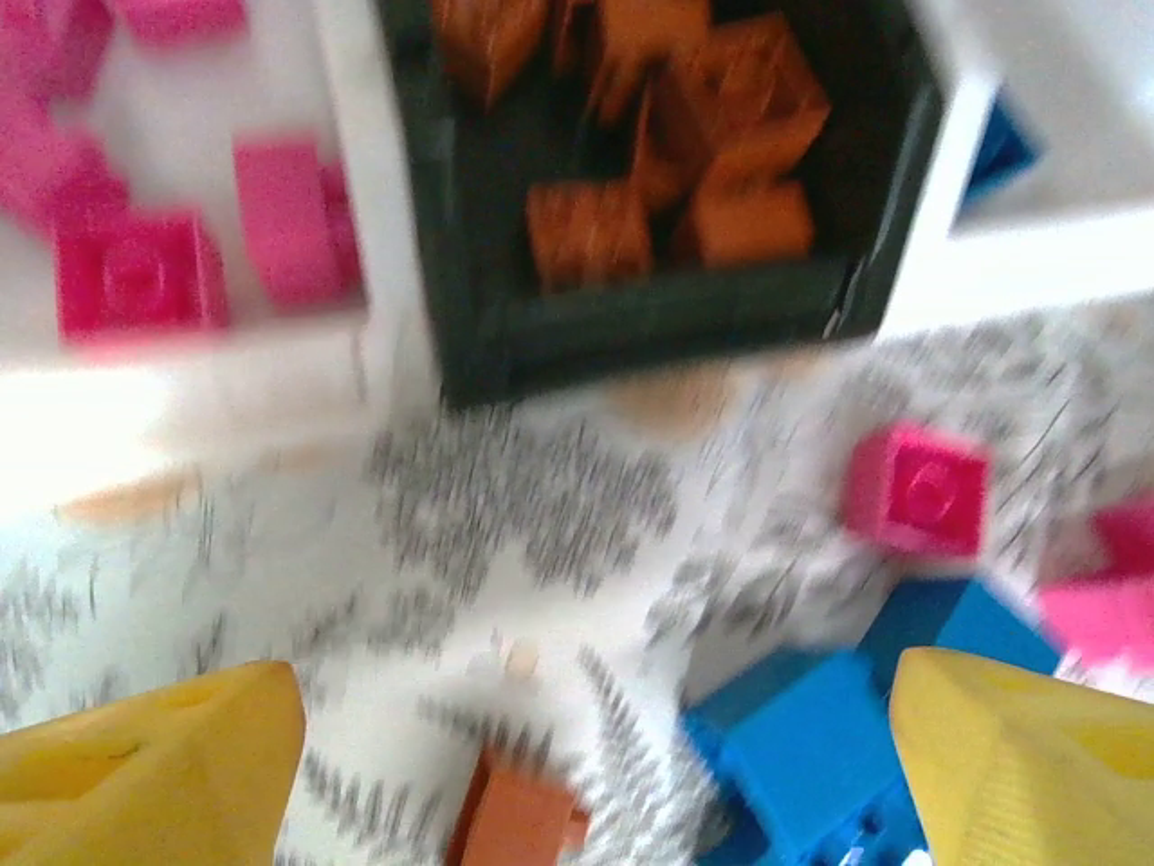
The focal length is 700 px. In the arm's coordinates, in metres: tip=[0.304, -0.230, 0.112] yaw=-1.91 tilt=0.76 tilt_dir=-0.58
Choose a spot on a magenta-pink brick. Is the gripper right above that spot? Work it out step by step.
Magenta-pink brick: at (54, 40)
Spot straight below the gripper: (515, 667)
Offset right in the image ≈ -0.122 m
Offset up in the image ≈ 0.154 m
Image right, in the arm's axes = (cos(yaw), sin(yaw)) = (cos(-1.91), sin(-1.91)) = (-0.333, -0.943)
Image up, in the arm's axes = (-sin(yaw), cos(yaw)) = (0.943, -0.333)
Move = offset right × image right + offset up × image up = -0.122 × (-0.333, -0.943) + 0.154 × (0.943, -0.333) = (0.186, 0.064) m
New position = tip + move = (0.304, -0.230) + (0.186, 0.064) = (0.490, -0.166) m
Distance to move = √(0.186² + 0.064²) = 0.197 m
Lined up (within 0.02 m)? 0.197 ≥ 0.02, so no
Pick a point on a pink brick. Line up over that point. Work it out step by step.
Pink brick: at (1100, 614)
Spot straight below the gripper: (515, 667)
Offset right in the image ≈ 0.164 m
Offset up in the image ≈ 0.010 m
Image right, in the arm's axes = (cos(yaw), sin(yaw)) = (cos(-1.91), sin(-1.91)) = (-0.333, -0.943)
Image up, in the arm's axes = (-sin(yaw), cos(yaw)) = (0.943, -0.333)
Move = offset right × image right + offset up × image up = 0.164 × (-0.333, -0.943) + 0.010 × (0.943, -0.333) = (-0.045, -0.158) m
New position = tip + move = (0.304, -0.230) + (-0.045, -0.158) = (0.259, -0.388) m
Distance to move = √((-0.045)² + (-0.158)²) = 0.164 m
Lined up already (within 0.02 m)? 0.164 ≥ 0.02, so no
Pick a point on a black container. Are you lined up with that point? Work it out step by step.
Black container: at (511, 341)
Spot straight below the gripper: (515, 667)
Offset right in the image ≈ -0.007 m
Offset up in the image ≈ 0.072 m
Image right, in the arm's axes = (cos(yaw), sin(yaw)) = (cos(-1.91), sin(-1.91)) = (-0.333, -0.943)
Image up, in the arm's axes = (-sin(yaw), cos(yaw)) = (0.943, -0.333)
Move = offset right × image right + offset up × image up = -0.007 × (-0.333, -0.943) + 0.072 × (0.943, -0.333) = (0.070, -0.017) m
New position = tip + move = (0.304, -0.230) + (0.070, -0.017) = (0.374, -0.247) m
Distance to move = √(0.070² + (-0.017)²) = 0.072 m
Lined up (within 0.02 m)? 0.072 ≥ 0.02, so no
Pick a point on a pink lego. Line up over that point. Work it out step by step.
Pink lego: at (915, 482)
Spot straight below the gripper: (515, 667)
Offset right in the image ≈ 0.108 m
Offset up in the image ≈ 0.046 m
Image right, in the arm's axes = (cos(yaw), sin(yaw)) = (cos(-1.91), sin(-1.91)) = (-0.333, -0.943)
Image up, in the arm's axes = (-sin(yaw), cos(yaw)) = (0.943, -0.333)
Move = offset right × image right + offset up × image up = 0.108 × (-0.333, -0.943) + 0.046 × (0.943, -0.333) = (0.007, -0.117) m
New position = tip + move = (0.304, -0.230) + (0.007, -0.117) = (0.311, -0.347) m
Distance to move = √(0.007² + (-0.117)²) = 0.117 m
Lined up already (within 0.02 m)? 0.117 ≥ 0.02, so no
